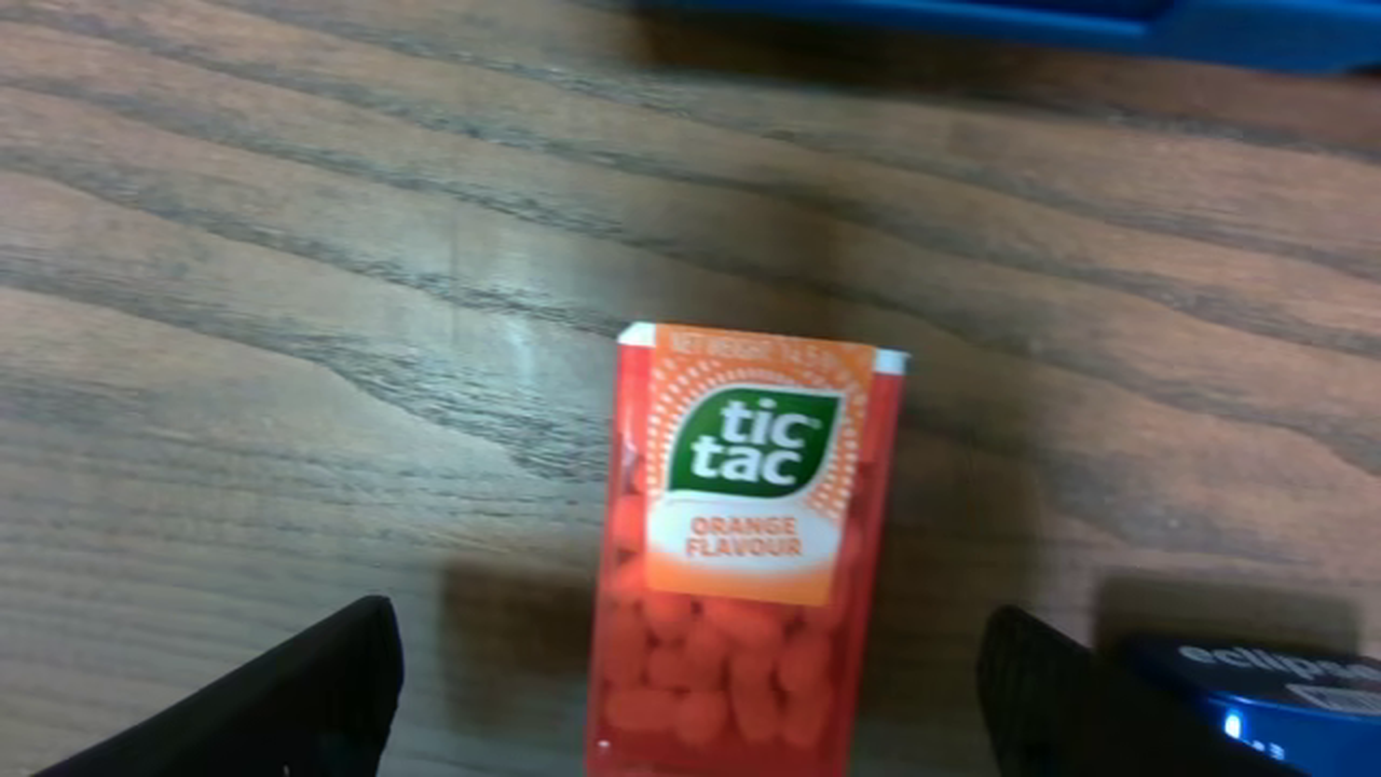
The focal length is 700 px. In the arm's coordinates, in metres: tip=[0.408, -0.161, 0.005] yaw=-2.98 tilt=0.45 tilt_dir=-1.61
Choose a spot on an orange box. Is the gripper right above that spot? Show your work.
Orange box: at (739, 566)
Going straight down, the gripper lands at: (677, 649)
Error right in the picture ≈ 0.008 m
Error up in the picture ≈ 0.012 m
Picture right, in the arm's axes = (cos(yaw), sin(yaw)) = (cos(-2.98), sin(-2.98)) = (-0.987, -0.161)
Picture up, in the arm's axes = (-sin(yaw), cos(yaw)) = (0.161, -0.987)
Move = error right * picture right + error up * picture up = 0.008 * (-0.987, -0.161) + 0.012 * (0.161, -0.987) = (-0.006, -0.013) m
Target = tip + move = (0.408, -0.161) + (-0.006, -0.013) = (0.402, -0.174) m
Distance to move = sqrt((-0.006)^2 + (-0.013)^2) = 0.014 m
Lined up (within 0.02 m)? 0.014 < 0.02, so yes
